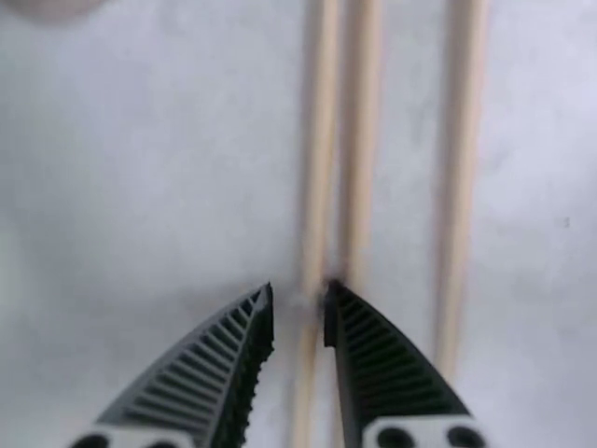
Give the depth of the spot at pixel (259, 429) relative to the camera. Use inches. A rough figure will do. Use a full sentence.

The depth of the spot at pixel (259, 429) is 6 in.

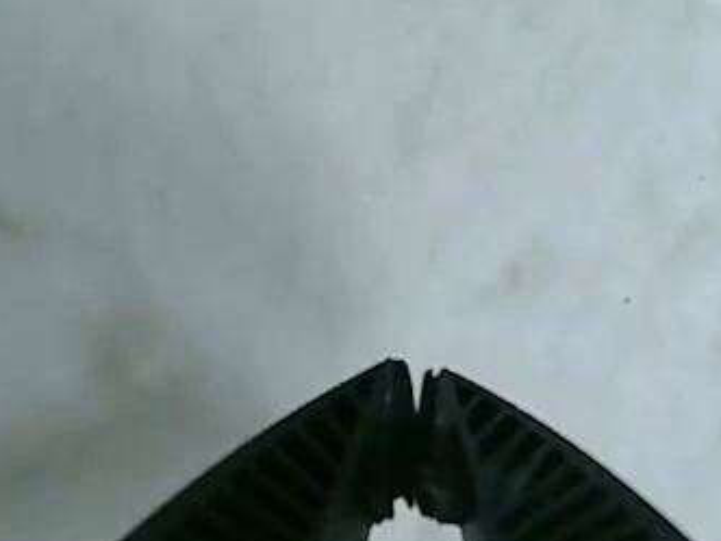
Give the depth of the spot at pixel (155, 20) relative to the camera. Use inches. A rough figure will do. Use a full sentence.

The depth of the spot at pixel (155, 20) is 6 in.

